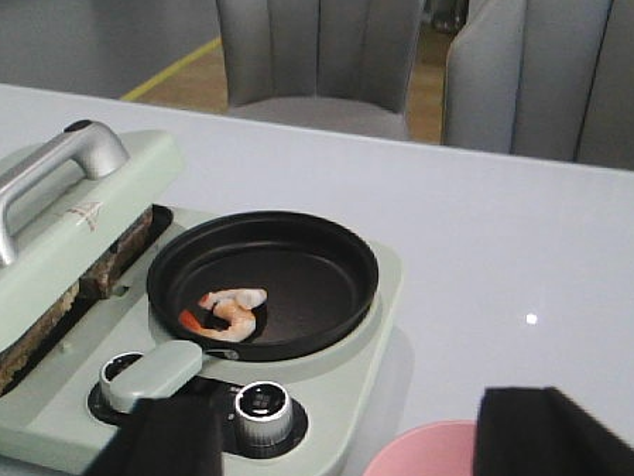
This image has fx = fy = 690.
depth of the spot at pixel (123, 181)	19.5 inches
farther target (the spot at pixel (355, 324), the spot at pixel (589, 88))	the spot at pixel (589, 88)
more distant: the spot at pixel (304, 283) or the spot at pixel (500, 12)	the spot at pixel (500, 12)
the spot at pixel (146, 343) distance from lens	18.2 inches
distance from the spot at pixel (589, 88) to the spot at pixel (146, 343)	40.2 inches
